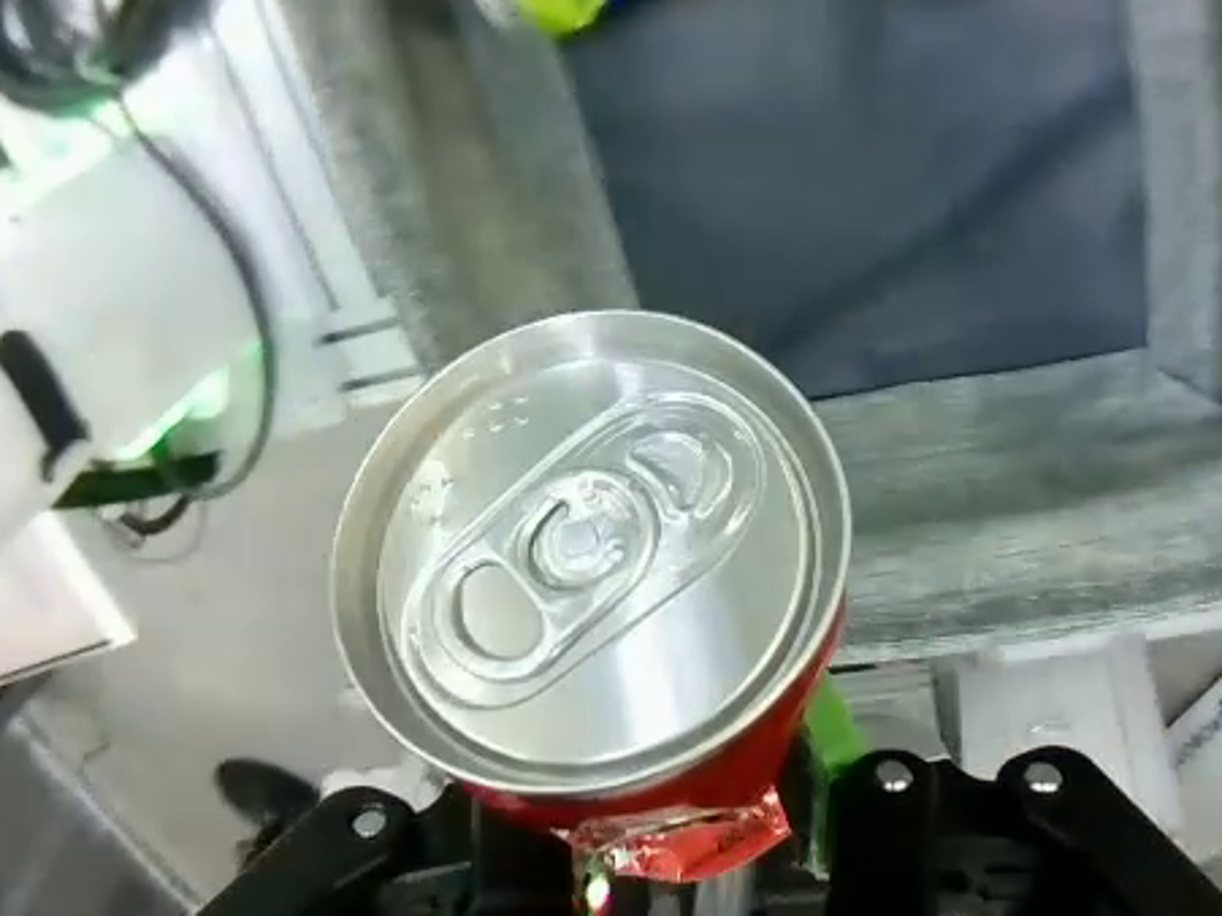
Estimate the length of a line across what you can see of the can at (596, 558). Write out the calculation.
Physical size ≈ 5.5 cm
Edges: (489, 801), (700, 326)
Size in pixels = √((700 − 489)² + (801 − 326)²) = 520 px
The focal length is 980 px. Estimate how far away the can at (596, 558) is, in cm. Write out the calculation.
Depth = focal length × physical size ÷ size in pixels = 980 × 5.5 ÷ 520 = 10.4 cm
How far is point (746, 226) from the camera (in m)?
0.290
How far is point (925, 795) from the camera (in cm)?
10.2
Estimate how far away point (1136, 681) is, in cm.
140.7
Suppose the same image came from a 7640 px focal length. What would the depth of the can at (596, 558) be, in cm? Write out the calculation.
Depth = focal length × physical size ÷ size in pixels = 7640 × 5.5 ÷ 520 = 80.8 cm
